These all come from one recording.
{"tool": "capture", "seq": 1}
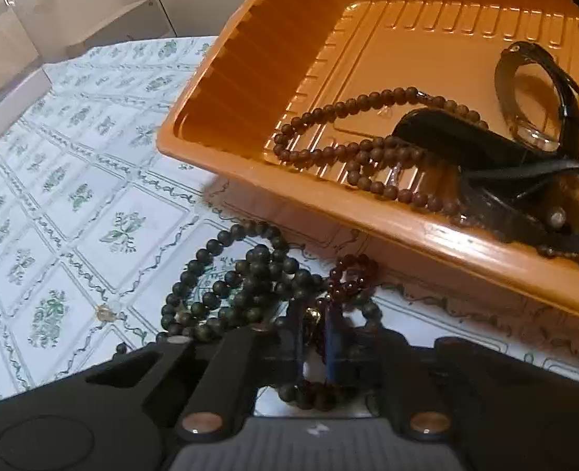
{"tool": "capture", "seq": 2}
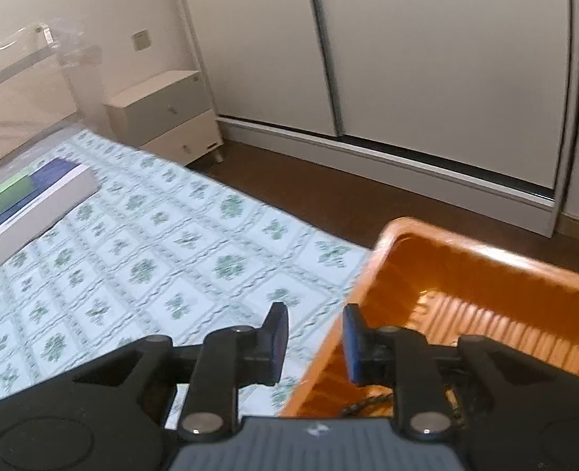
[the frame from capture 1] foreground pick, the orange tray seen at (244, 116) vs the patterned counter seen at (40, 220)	the orange tray
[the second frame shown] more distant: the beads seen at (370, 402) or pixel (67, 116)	pixel (67, 116)
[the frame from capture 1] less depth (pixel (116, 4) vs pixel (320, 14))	pixel (320, 14)
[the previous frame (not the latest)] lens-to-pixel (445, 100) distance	7.4 inches
